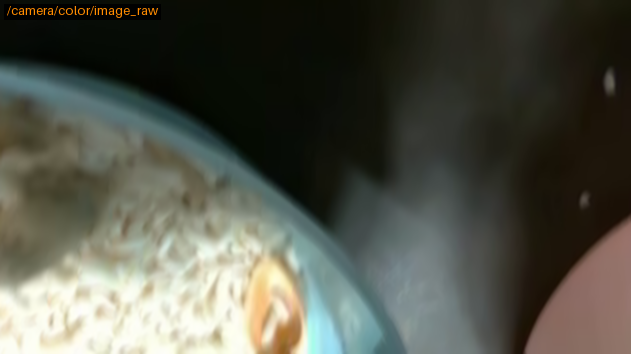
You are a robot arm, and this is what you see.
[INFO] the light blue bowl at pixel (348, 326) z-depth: 10.6 cm
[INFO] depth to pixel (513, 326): 13.0 cm
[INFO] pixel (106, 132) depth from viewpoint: 10.5 cm
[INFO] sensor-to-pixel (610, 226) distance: 12.1 cm
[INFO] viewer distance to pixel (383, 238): 11.9 cm
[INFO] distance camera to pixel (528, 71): 10.7 cm
